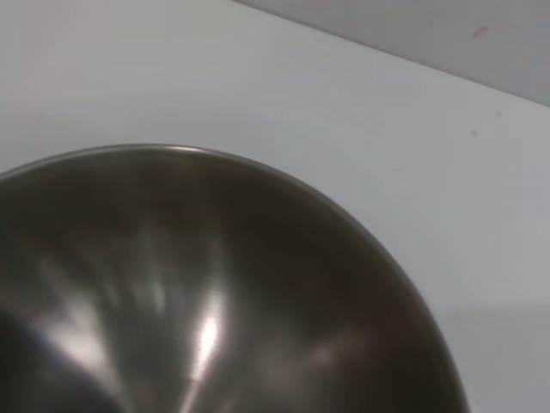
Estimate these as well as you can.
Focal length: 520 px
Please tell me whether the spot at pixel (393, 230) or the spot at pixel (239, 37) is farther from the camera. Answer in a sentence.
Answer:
The farther one is the spot at pixel (239, 37).
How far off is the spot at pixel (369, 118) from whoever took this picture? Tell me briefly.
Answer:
Looks like 31.9 cm.
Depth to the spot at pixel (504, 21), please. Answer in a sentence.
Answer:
The camera is 31.3 cm from the spot at pixel (504, 21).
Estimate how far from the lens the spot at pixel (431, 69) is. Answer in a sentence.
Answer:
Its depth is about 34.5 cm.
